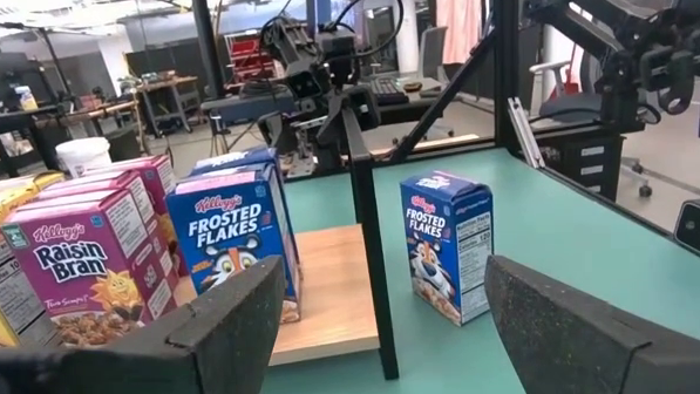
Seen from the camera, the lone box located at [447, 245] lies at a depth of 31.9cm.
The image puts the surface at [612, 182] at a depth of 79.0cm.
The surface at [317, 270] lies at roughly 38.5cm from the camera.
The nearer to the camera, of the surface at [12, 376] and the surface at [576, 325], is the surface at [12, 376].
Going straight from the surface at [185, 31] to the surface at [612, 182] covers 436.8cm.
